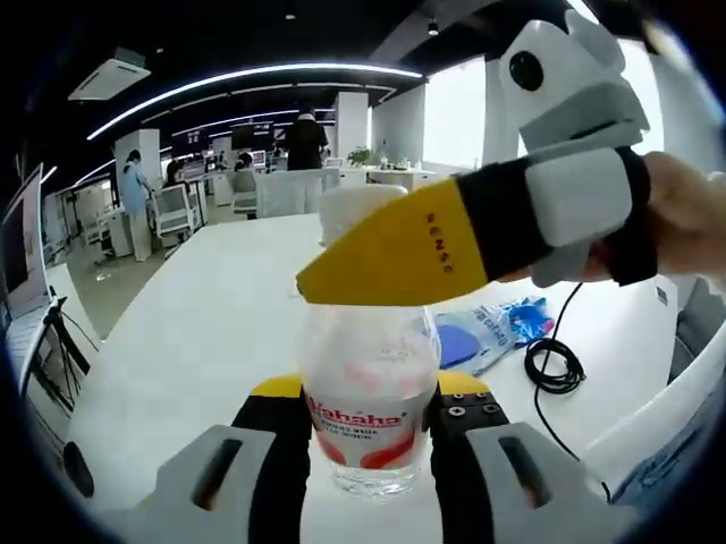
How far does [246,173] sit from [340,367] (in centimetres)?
281.2

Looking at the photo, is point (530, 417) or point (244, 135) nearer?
point (530, 417)

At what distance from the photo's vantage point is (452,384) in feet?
0.295

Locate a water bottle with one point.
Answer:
(369, 387)

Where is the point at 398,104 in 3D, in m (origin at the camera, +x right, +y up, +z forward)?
(0.665, 3.813, 4.564)

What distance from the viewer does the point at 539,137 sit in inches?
3.21

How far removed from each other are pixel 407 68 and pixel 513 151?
279.4 centimetres

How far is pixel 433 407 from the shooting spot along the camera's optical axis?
0.080 meters

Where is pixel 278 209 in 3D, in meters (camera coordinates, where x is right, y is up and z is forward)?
(-0.454, 0.299, 1.101)

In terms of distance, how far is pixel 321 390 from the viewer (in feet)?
0.231

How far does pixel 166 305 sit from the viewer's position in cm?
38.3

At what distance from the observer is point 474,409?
0.070 metres

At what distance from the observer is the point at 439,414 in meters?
0.071

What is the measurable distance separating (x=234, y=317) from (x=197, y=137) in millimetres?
3413

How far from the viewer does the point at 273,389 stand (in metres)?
0.088

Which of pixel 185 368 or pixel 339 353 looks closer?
pixel 339 353

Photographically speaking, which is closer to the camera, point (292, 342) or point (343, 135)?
point (292, 342)

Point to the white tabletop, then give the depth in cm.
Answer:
(205, 329), 34.1 cm

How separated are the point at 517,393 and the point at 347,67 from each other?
15.834ft
